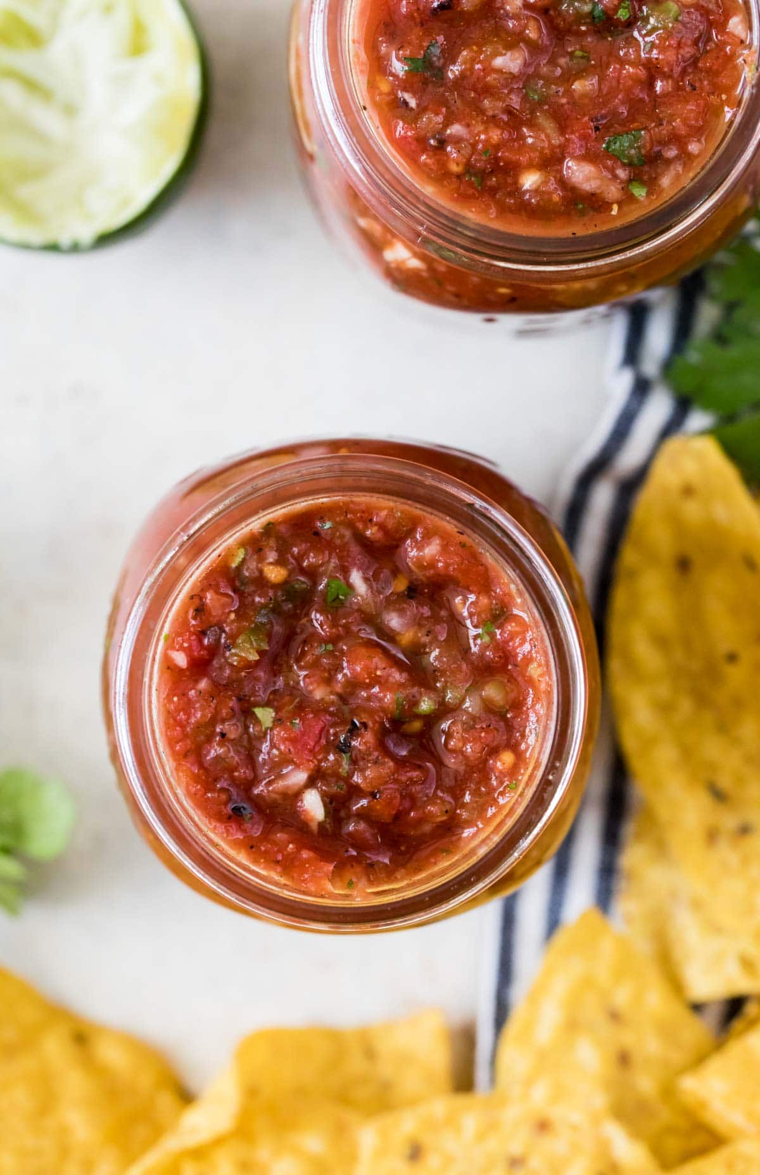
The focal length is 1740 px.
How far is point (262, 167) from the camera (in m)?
0.327
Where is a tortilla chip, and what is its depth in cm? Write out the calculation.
Pixel: (607, 1039)
Edges: (546, 952), (692, 1154)
Apparent span = sqrt((692 - 546)^2 + (1154 - 952)^2) = 249 px
True span ≈ 4.6 cm
Depth = focal length * true span / apparent span = 1740 * 4.6 / 249 = 32.1 cm
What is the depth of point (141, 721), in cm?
26.7
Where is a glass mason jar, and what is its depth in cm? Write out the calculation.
Pixel: (322, 482)
Edges: (134, 545), (579, 796)
Apparent span = sqrt((579 - 134)^2 + (796 - 545)^2) = 511 px
True span ≈ 7.9 cm
Depth = focal length * true span / apparent span = 1740 * 7.9 / 511 = 26.9 cm
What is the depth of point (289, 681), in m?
0.259
